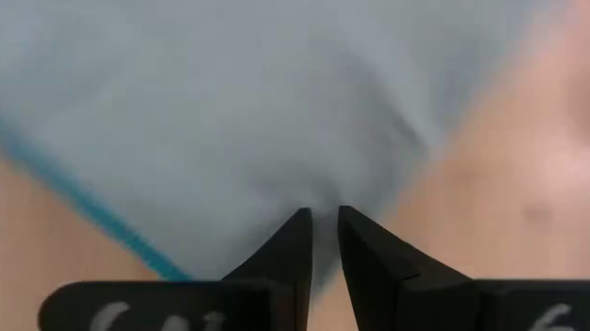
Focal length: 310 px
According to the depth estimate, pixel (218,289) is 0.035 metres from the camera.
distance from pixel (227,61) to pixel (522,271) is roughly 0.138 metres
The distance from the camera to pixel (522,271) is 0.119 metres.
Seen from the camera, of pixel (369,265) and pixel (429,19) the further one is pixel (429,19).
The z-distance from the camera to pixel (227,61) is 0.109 metres.
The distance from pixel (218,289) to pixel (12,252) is 0.114 metres.
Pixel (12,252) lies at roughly 0.105 metres from the camera.
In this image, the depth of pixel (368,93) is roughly 0.113 metres.
